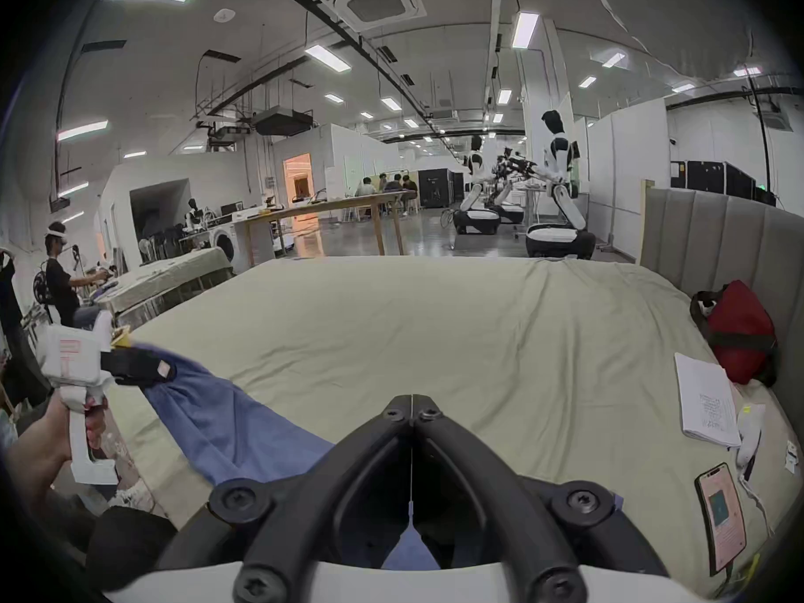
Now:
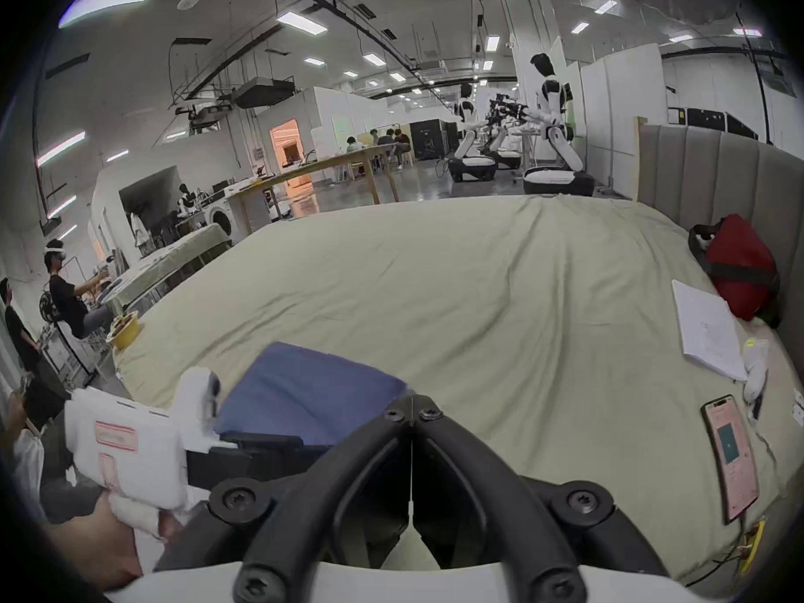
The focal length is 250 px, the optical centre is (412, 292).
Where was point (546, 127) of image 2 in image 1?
[552, 185]
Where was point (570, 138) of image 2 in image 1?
[574, 195]
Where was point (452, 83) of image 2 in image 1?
[462, 133]
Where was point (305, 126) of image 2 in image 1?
[318, 164]
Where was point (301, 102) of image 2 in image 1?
[317, 138]
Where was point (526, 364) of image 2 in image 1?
[534, 448]
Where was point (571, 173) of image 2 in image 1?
[574, 232]
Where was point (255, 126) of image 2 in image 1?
[270, 154]
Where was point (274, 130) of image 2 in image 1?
[287, 161]
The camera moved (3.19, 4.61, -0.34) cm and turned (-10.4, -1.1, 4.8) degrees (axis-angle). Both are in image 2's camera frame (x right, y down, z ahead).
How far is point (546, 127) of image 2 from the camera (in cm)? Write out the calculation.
Match in image 1: (552, 185)
Lens distortion: too large to triangulate
Depth ≈ 183.1 cm
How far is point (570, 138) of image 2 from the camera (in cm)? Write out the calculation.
Match in image 1: (574, 195)
Lens distortion: too large to triangulate
Depth ≈ 180.7 cm
